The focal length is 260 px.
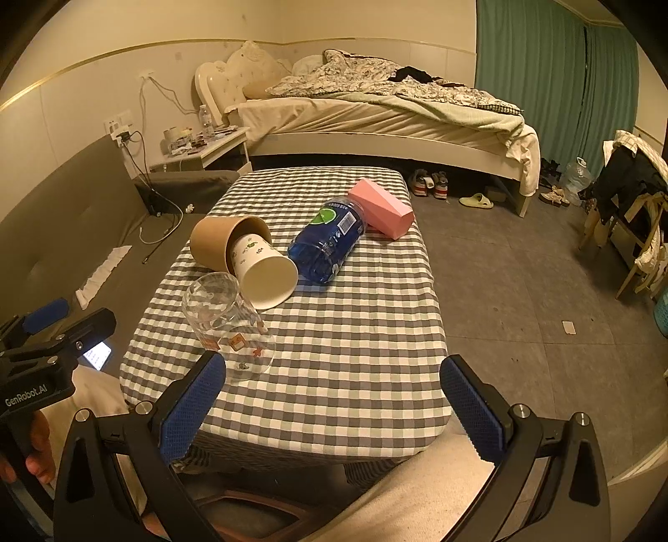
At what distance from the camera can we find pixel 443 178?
4.705ft

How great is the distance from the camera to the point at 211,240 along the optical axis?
289 mm

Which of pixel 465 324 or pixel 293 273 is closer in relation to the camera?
pixel 293 273

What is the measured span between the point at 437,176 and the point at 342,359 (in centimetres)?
153.8

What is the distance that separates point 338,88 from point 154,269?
1.341m

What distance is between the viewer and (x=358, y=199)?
0.379 metres

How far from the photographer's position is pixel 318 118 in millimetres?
1261

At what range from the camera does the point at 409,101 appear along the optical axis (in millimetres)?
1110

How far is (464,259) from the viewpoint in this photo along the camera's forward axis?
1.097 metres

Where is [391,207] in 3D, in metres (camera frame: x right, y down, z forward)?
(0.084, -0.104, 0.356)

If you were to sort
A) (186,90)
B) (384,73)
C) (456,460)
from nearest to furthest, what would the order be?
(456,460), (186,90), (384,73)

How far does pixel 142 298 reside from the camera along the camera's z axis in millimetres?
592

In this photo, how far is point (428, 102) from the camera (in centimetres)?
108.2

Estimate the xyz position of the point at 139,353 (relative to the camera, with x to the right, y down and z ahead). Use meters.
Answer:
(-0.251, 0.096, 0.253)

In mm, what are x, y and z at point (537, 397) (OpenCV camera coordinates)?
(707, 411, 614)

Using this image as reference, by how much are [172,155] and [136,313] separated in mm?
912

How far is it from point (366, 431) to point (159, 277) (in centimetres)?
72.5

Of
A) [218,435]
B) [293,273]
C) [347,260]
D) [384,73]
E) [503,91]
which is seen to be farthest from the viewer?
[503,91]

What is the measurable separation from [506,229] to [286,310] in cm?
149.6

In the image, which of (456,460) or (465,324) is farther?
(465,324)

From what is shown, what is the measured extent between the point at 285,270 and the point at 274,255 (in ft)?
0.080

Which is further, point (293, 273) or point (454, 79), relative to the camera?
point (454, 79)

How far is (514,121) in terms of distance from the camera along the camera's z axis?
3.146ft
